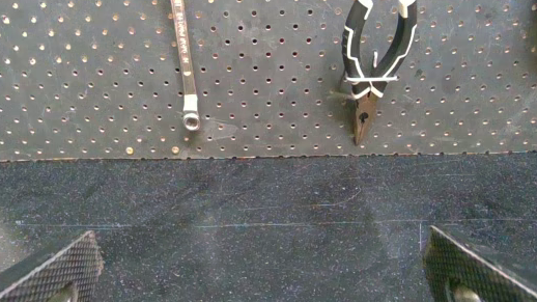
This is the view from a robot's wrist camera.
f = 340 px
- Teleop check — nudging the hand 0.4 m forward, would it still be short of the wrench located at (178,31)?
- No
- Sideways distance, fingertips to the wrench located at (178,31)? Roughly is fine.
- Left: 3 in
